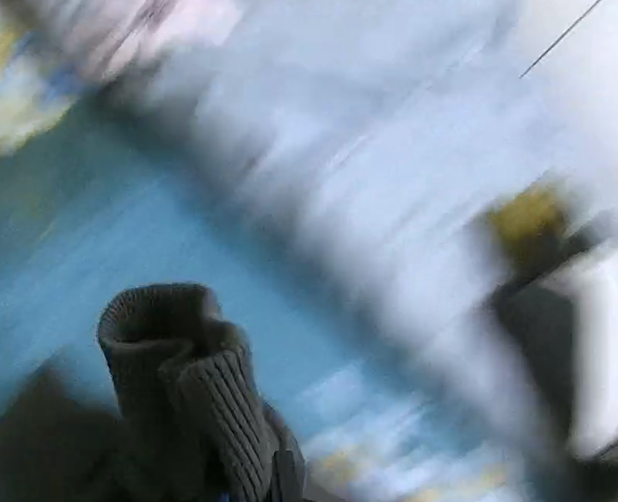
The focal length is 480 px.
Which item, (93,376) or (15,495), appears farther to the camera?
(93,376)

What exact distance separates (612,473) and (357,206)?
0.943ft

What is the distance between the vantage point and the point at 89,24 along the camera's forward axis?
0.979 feet

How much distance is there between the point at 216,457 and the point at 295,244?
8.85 inches

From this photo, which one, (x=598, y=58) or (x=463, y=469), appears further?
(x=598, y=58)

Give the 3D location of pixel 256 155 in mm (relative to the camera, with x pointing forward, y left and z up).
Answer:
(298, 32, 61)

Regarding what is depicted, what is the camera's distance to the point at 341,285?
1.018 feet

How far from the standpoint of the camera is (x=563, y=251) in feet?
1.219

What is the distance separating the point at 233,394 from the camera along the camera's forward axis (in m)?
0.092

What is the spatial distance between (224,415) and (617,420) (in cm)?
34.4

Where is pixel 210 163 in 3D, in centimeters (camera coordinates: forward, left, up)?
(31.0, 6.4, 6.0)

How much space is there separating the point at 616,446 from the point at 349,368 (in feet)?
0.760

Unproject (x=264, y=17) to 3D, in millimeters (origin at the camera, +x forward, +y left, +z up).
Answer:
(347, 29, 189)

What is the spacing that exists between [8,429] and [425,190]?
330 mm

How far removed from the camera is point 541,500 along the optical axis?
0.305 metres

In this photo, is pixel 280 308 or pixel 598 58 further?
pixel 598 58

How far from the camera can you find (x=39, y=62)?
308mm

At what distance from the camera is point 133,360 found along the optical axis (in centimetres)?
10.2

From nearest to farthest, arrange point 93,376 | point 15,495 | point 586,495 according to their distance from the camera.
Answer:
point 15,495, point 93,376, point 586,495

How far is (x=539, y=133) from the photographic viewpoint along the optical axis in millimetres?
701

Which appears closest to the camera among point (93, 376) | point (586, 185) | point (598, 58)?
point (93, 376)

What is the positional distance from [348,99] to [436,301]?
0.171 m

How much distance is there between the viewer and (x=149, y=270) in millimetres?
263
